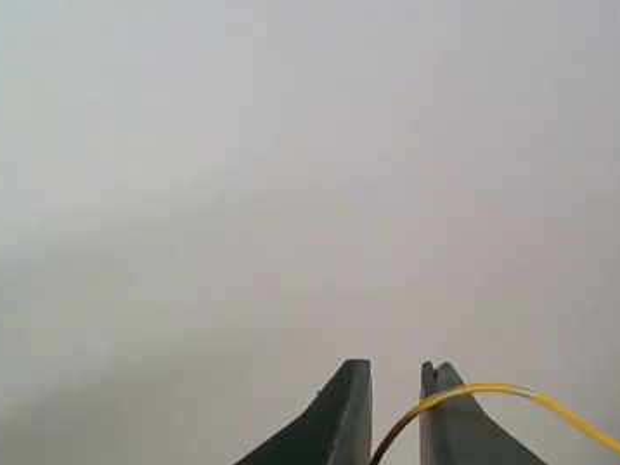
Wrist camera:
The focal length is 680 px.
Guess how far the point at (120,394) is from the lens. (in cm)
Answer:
35.7 cm
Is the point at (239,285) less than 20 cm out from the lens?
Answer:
nope
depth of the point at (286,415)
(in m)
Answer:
0.419 m
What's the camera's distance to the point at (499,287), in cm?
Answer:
49.8 cm
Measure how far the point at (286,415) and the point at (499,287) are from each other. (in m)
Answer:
0.190 m
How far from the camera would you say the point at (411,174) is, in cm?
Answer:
42.4 cm
